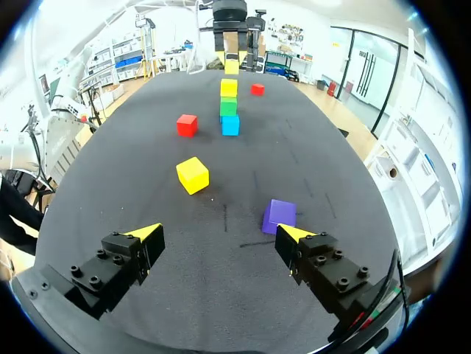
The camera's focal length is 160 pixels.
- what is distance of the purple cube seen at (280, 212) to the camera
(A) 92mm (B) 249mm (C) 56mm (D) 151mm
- D
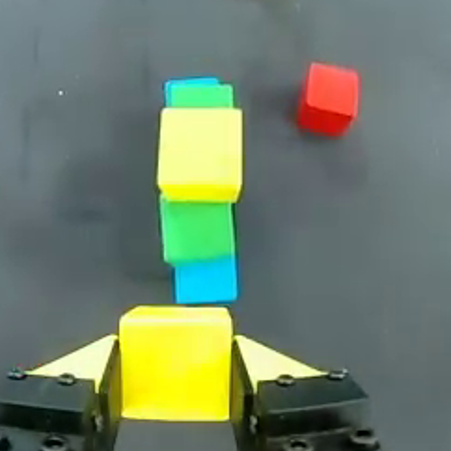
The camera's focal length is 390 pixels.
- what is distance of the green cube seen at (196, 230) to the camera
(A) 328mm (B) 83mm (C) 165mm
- C
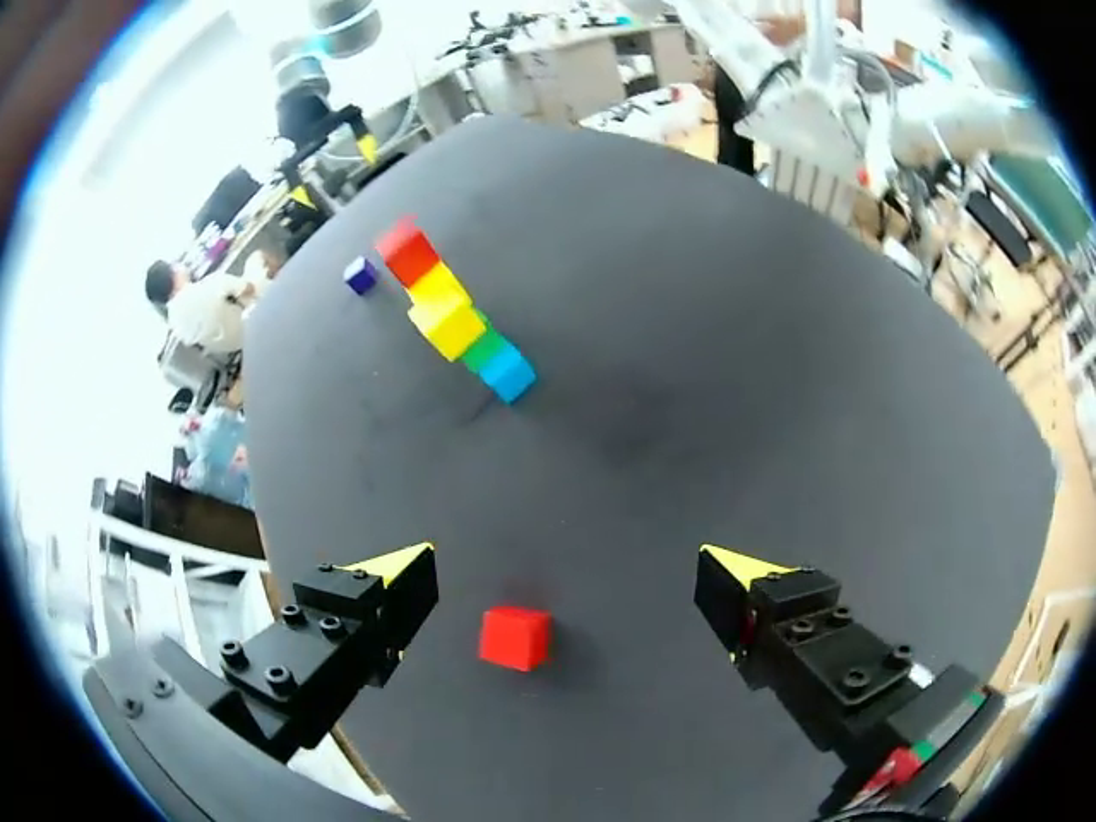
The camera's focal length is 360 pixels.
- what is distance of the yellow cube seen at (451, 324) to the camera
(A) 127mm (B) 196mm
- B
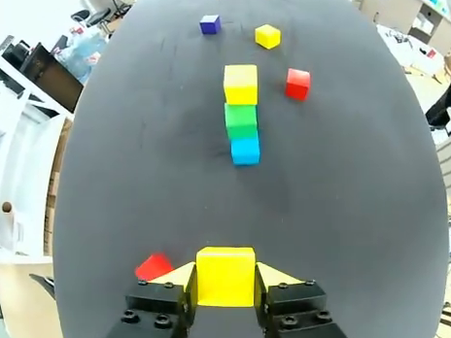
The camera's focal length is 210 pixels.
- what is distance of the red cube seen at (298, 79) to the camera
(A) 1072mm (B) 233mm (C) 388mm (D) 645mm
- B
